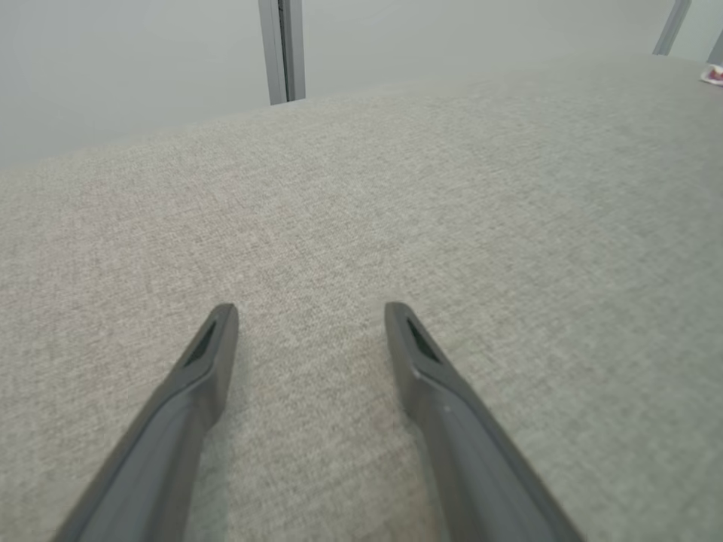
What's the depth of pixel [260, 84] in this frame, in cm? 56.4 cm.
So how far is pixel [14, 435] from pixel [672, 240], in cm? 22.4 cm.
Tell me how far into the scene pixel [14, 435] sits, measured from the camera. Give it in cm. 8.0 cm.
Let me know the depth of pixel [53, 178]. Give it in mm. 192 mm.
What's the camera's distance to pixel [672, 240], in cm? 15.1 cm.
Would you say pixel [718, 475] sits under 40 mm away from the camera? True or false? False.
